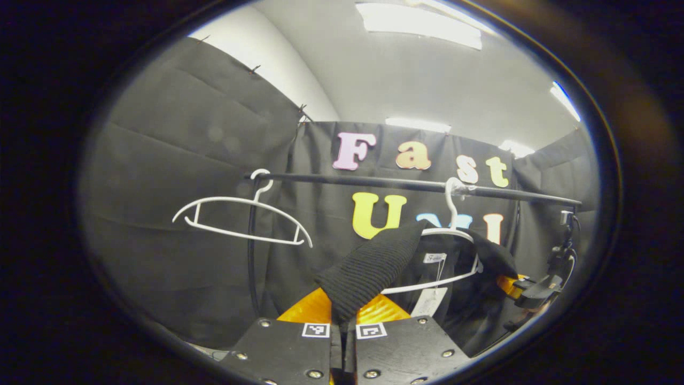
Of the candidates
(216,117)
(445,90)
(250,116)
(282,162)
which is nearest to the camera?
(216,117)

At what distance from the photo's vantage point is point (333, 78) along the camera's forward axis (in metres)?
2.00

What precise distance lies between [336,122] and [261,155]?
0.69m

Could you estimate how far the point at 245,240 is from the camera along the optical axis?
809 millimetres

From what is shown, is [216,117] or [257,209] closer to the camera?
[216,117]

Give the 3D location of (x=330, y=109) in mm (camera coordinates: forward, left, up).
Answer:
(2512, 172, 1609)

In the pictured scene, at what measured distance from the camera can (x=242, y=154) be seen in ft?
2.61

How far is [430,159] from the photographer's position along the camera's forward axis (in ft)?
3.48

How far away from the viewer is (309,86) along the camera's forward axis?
5.892 feet

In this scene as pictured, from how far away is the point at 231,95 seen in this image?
642 millimetres

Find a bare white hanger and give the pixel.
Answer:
(240, 219)

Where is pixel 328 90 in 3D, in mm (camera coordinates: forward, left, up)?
(2306, 196, 1946)

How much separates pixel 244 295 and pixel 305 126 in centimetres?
145.4

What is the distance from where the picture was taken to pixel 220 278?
0.61 meters

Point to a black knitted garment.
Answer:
(374,267)

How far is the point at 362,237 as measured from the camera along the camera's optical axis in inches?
38.78

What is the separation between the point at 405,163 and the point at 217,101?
123.5cm

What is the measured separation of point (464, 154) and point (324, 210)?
113.2 centimetres

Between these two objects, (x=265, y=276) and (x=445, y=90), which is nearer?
(x=265, y=276)

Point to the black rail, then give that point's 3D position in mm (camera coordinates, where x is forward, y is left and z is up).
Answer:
(406,183), at (284, -115, 23)
